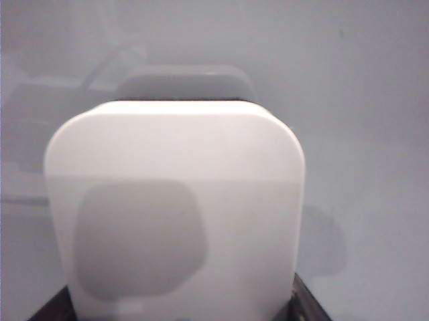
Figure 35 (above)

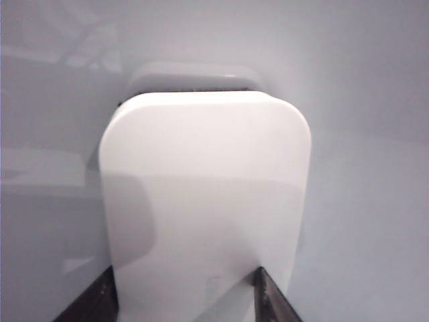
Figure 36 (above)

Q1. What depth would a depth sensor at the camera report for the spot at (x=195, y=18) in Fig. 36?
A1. 3.5 inches

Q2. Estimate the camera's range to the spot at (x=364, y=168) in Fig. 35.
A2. 4.7 inches

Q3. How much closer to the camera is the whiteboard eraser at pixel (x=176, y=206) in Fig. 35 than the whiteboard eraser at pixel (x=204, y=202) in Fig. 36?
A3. 0.8 inches

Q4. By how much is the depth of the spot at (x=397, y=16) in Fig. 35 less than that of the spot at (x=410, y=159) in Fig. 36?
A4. 1.0 inches

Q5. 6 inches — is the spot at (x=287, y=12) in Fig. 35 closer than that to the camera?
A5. yes

